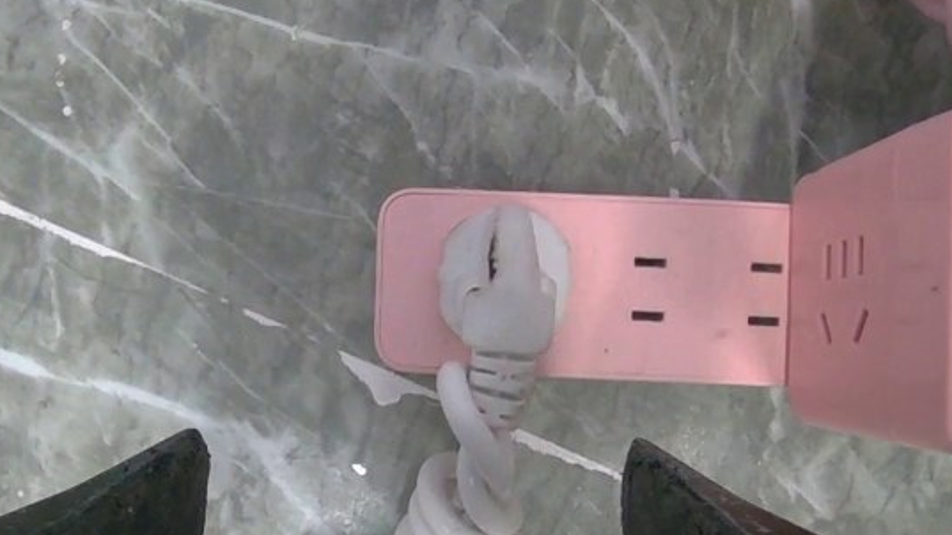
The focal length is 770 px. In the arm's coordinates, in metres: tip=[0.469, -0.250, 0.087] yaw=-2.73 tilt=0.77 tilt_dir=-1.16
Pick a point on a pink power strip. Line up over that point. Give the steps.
Pink power strip: pixel (805, 294)
Spot straight below the gripper: (423, 393)
Error right in the image ≈ 0.084 m
Error up in the image ≈ 0.031 m
Image right, in the arm's axes = (cos(yaw), sin(yaw)) = (cos(-2.73), sin(-2.73)) = (-0.916, -0.400)
Image up, in the arm's axes = (-sin(yaw), cos(yaw)) = (0.400, -0.916)
Move = error right × image right + error up × image up = 0.084 × (-0.916, -0.400) + 0.031 × (0.400, -0.916) = (-0.065, -0.062) m
New position = tip + move = (0.469, -0.250) + (-0.065, -0.062) = (0.404, -0.312) m
Length of the move = √((-0.065)² + (-0.062)²) = 0.090 m
Lined up before moving (within 0.02 m)? 0.090 ≥ 0.02, so no
